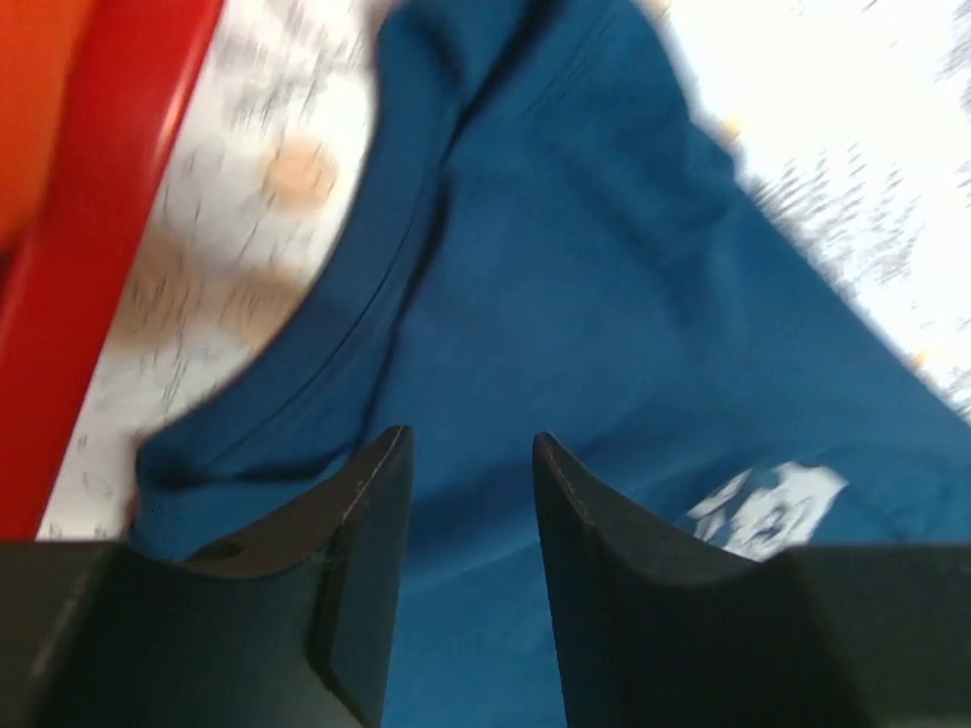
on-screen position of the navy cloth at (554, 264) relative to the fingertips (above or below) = above
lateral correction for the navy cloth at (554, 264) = right
